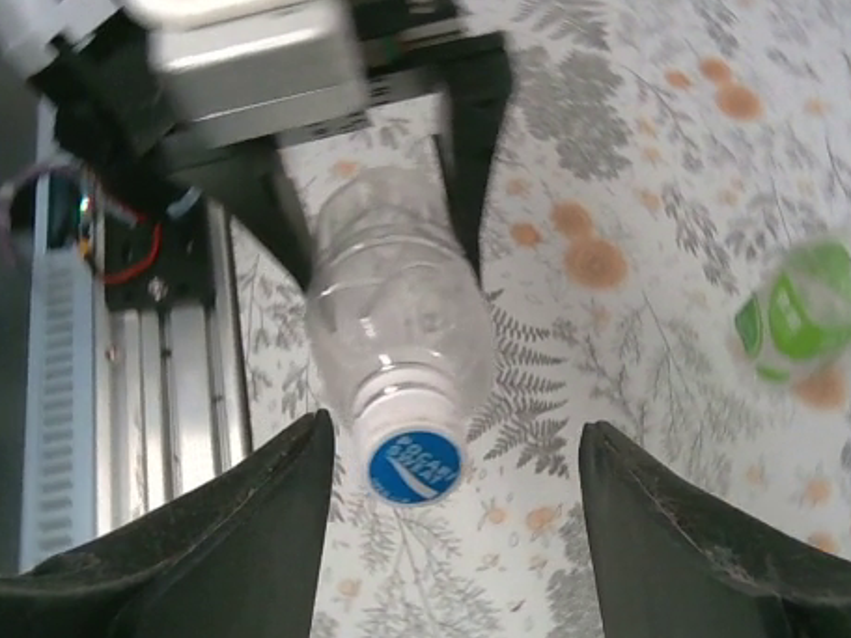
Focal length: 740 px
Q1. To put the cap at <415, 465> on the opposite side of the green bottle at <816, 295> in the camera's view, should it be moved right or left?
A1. Right

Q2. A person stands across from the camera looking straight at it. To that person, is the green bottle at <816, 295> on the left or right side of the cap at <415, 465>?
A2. Left

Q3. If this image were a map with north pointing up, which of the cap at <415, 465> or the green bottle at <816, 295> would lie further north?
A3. The green bottle

